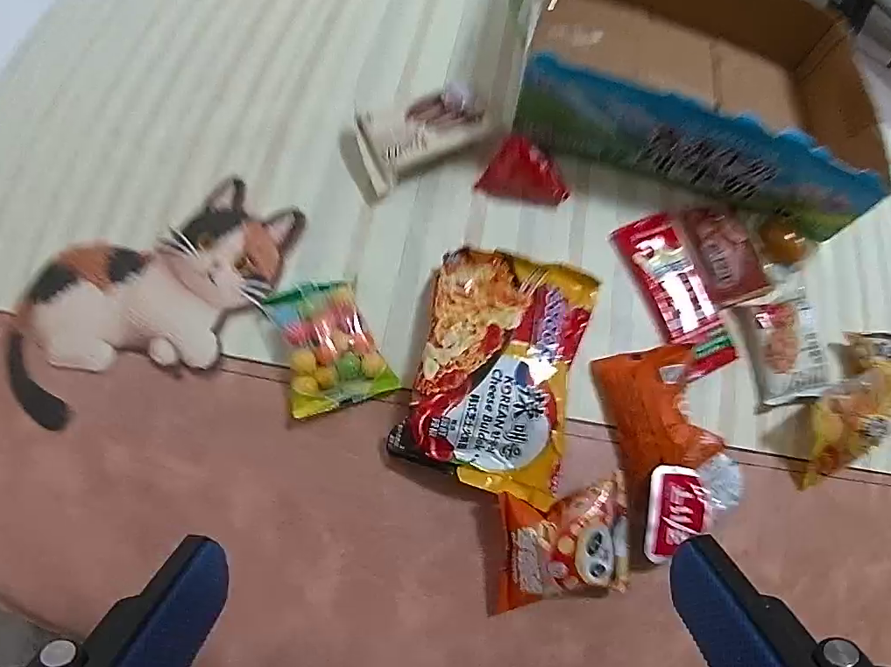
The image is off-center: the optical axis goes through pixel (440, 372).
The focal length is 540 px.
Q: What are the camera-frame x, y, z coordinates of the printed cat, in mm? The axes are x right, y down, z forward.
A: (-238, -63, 391)
Q: Please provide the camera-relative position of the big noodle pack as an (x, y, z) triple in mm, using the convention x right, y down, z forward.
A: (34, -11, 368)
